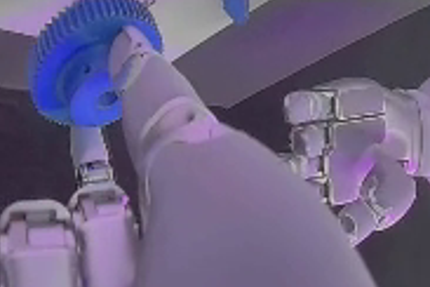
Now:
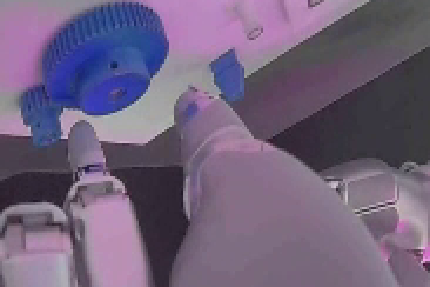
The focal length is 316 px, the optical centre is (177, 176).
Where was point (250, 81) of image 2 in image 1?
[255, 14]
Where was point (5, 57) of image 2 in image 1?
out of view
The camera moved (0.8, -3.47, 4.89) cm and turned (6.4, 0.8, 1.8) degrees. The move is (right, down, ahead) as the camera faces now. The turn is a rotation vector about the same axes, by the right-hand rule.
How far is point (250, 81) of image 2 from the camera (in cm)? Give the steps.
Match in image 1: (255, 14)
Lens distortion: too large to triangulate
Depth by eye ~ 28.0 cm
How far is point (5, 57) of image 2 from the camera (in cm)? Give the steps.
Match in image 1: out of view, so can't triangulate
Depth by eye ~ 11.9 cm
